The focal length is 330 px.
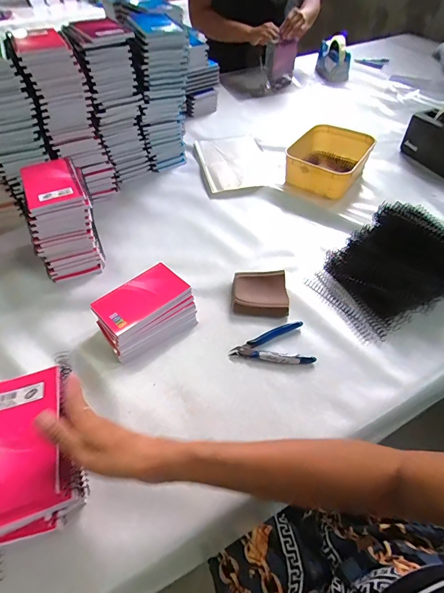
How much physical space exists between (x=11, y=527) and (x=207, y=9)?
154.7 centimetres

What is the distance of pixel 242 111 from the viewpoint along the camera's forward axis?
118.3 cm

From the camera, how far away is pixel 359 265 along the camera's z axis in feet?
1.861

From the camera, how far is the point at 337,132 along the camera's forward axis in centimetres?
83.7

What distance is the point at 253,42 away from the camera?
3.896 ft

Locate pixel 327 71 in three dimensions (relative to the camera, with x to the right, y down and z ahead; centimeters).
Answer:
(40.0, -85.2, 126.7)

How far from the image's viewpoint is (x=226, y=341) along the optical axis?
1.667 ft

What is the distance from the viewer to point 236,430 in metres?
0.423

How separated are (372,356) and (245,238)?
1.106ft

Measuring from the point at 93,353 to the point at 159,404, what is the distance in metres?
0.133

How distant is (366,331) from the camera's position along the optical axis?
51.2cm

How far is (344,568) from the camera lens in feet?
1.394

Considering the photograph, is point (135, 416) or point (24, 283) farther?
point (24, 283)

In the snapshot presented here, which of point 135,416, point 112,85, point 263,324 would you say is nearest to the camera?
point 135,416

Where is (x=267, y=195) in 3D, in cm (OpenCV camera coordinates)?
(10.2, -22.7, 75.5)

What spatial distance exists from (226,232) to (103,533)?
0.528 m

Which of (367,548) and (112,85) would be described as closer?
(367,548)

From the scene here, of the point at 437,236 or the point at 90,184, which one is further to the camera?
the point at 90,184

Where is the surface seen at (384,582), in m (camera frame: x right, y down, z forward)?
(0.173, 0.304, 0.356)

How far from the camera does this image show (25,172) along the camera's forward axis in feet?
1.869

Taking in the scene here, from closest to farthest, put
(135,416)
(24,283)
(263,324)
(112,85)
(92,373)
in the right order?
1. (135,416)
2. (92,373)
3. (263,324)
4. (24,283)
5. (112,85)

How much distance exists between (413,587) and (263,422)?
215 millimetres

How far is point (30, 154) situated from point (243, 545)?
762 mm
